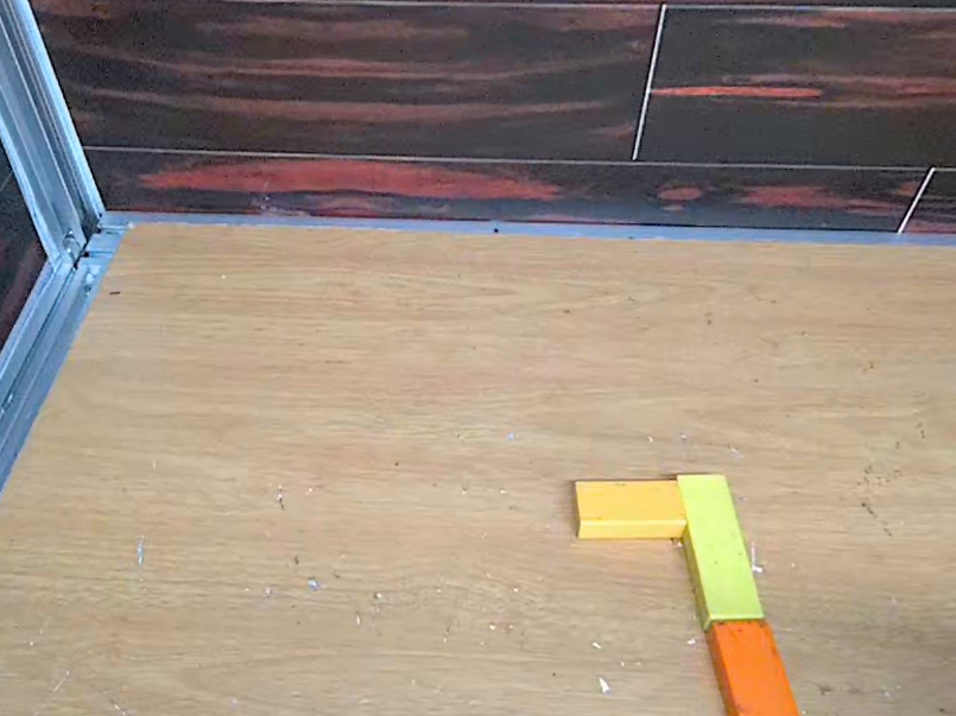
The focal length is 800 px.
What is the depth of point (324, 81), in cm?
55.2
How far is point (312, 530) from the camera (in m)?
0.459
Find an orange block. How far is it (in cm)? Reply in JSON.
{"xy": [764, 713], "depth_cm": 38.0}
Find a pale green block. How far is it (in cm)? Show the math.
Pixel: (716, 534)
Edges: (701, 475), (732, 620)
Apparent size = sqrt((732 - 701)^2 + (620 - 475)^2) = 148 px
True size ≈ 8.1 cm
Depth = focal length * true size / apparent size = 800 * 8.1 / 148 = 43.8 cm
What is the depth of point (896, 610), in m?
0.423
